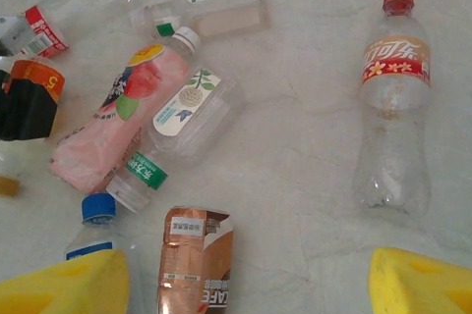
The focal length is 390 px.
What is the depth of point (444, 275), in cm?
7.4
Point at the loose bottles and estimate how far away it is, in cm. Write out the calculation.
Position in the image: (390, 103)
Endpoints: (360, 101), (428, 102)
Size in the image = sqrt((428 - 360)^2 + (102 - 101)^2) = 68 px
Real size ≈ 6.3 cm
Depth = focal length * real size / size in the image = 390 * 6.3 / 68 = 36.1 cm
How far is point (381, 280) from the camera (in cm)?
8.6
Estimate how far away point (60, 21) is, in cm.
48.0
